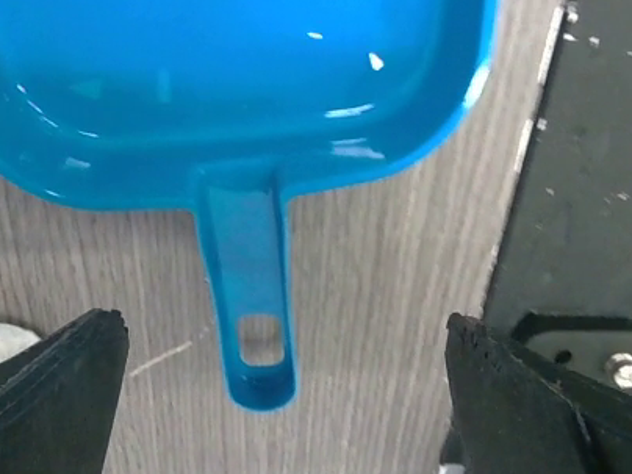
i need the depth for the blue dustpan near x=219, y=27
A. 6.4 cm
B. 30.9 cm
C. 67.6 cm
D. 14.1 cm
D. 14.1 cm
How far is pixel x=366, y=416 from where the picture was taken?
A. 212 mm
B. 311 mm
A. 212 mm
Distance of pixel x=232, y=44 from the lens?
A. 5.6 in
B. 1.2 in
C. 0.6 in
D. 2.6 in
A. 5.6 in
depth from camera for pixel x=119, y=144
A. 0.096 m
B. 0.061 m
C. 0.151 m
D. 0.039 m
C. 0.151 m
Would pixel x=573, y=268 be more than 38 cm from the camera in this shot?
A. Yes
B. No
B. No
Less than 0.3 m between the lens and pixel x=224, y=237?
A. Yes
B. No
A. Yes
